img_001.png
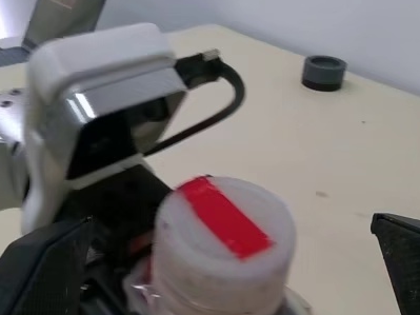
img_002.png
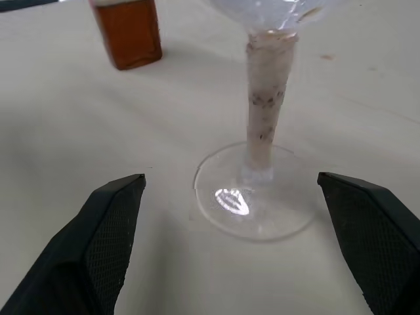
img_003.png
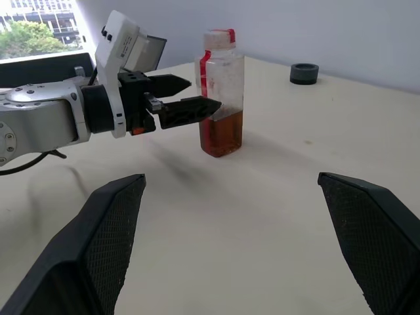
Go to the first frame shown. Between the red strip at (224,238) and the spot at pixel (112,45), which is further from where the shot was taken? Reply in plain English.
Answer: Probably the spot at pixel (112,45).
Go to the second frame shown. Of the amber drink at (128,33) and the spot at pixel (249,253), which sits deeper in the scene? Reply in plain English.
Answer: The amber drink at (128,33), by depth.
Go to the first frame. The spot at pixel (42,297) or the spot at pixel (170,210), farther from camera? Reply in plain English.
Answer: The farther one is the spot at pixel (170,210).
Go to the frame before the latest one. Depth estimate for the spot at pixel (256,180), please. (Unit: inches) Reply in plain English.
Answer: Approximately 5.6 in.
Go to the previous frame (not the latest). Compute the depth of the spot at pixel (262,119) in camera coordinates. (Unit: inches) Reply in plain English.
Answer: That's 3.9 in.
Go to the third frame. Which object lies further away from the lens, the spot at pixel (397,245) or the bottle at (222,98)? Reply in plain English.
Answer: The bottle at (222,98) lies farther out.
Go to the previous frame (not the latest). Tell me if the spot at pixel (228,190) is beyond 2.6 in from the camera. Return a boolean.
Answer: True
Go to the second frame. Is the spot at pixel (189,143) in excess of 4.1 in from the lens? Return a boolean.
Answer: True
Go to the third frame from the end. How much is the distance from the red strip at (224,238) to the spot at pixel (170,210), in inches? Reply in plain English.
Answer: My estimate is 0.8 in.
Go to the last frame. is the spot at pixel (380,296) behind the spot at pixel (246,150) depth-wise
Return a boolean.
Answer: False
